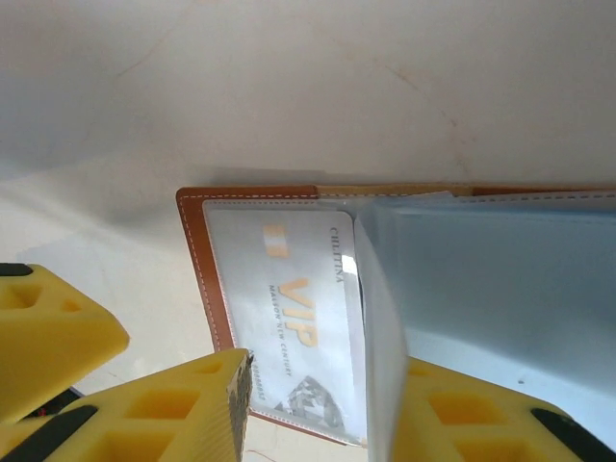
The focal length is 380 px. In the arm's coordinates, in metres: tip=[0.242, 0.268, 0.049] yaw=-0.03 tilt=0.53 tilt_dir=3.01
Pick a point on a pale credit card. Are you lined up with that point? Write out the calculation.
Pale credit card: pixel (285, 262)
Where the gripper would land: (358, 308)
Gap right in the image ≈ -0.027 m
Gap up in the image ≈ 0.008 m
Image right, in the arm's axes = (cos(yaw), sin(yaw)) = (cos(-0.03), sin(-0.03)) = (1.000, -0.030)
Image up, in the arm's axes = (-sin(yaw), cos(yaw)) = (0.030, 1.000)
Move = gap right · image right + gap up · image up = -0.027 · (1.000, -0.030) + 0.008 · (0.030, 1.000) = (-0.027, 0.009) m
Goal = tip + move = (0.242, 0.268) + (-0.027, 0.009) = (0.215, 0.277) m
Distance to move = √((-0.027)² + 0.009²) = 0.028 m
Lined up (within 0.02 m)? 0.028 ≥ 0.02, so no
